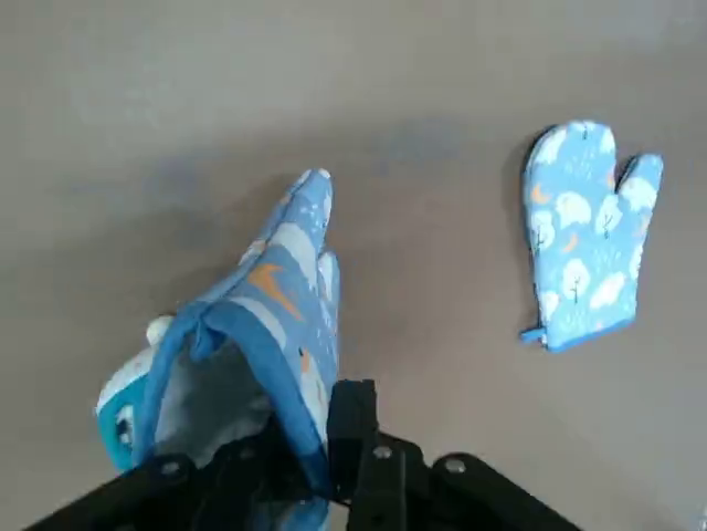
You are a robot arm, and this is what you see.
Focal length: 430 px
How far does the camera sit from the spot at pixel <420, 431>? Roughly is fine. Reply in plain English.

Looks like 53 cm.

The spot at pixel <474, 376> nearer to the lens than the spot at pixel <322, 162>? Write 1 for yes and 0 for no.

0

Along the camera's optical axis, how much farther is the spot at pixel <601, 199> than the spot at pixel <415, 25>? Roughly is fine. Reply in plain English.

9 cm behind.

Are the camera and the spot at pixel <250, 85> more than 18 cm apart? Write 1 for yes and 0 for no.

1

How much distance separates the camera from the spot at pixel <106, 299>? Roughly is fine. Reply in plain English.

Roughly 37 cm from the viewpoint.

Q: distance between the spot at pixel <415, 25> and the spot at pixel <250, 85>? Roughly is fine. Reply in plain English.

15 cm

